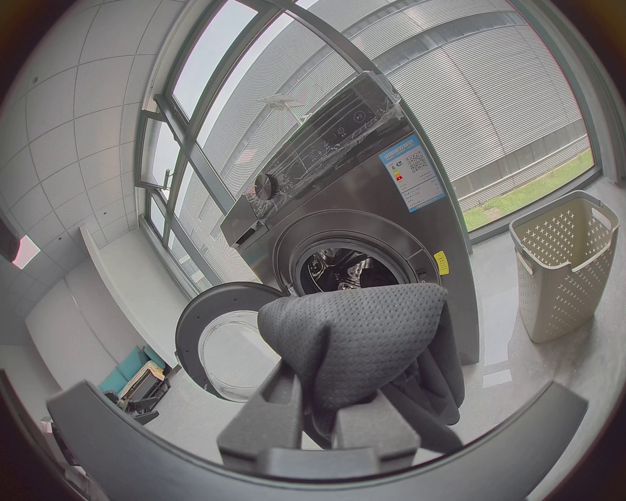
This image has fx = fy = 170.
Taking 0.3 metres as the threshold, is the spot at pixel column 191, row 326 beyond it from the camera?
yes
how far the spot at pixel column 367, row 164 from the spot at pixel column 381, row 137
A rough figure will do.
0.05 metres
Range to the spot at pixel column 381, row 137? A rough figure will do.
0.22 metres
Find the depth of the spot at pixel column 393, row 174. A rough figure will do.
0.24 metres
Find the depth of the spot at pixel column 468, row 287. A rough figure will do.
0.27 metres
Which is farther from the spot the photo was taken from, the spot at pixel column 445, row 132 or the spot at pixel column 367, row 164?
the spot at pixel column 445, row 132
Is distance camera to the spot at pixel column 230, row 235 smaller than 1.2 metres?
yes
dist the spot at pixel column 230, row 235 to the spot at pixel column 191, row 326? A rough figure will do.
0.31 metres
